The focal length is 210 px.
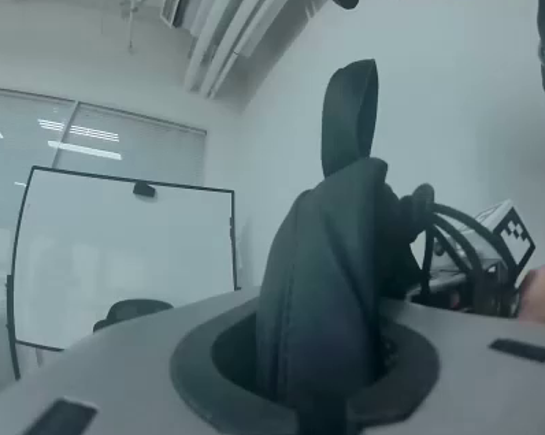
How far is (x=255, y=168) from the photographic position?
1.393m

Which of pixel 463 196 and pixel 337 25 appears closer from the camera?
pixel 463 196

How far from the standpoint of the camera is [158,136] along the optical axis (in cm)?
146.4

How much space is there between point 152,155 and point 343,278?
1.721 meters

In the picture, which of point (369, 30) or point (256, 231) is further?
point (256, 231)

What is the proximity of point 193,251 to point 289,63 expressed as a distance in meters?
1.290

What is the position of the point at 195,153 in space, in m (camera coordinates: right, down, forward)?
(-0.640, -0.502, 1.600)

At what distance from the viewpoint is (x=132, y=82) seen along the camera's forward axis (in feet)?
4.438

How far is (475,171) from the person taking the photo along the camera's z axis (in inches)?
14.06

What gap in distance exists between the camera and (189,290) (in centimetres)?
108.5

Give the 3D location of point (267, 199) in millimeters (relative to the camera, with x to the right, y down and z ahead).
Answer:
(-29, -108, 1219)

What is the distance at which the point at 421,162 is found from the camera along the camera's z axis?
0.483 meters

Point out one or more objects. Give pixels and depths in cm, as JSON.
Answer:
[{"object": "bag", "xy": [334, 230], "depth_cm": 7.9}]

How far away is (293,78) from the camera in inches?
41.55

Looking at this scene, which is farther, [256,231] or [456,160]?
[256,231]

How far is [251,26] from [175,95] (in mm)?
884

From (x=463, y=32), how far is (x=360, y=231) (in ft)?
2.567

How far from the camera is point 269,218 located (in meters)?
1.198
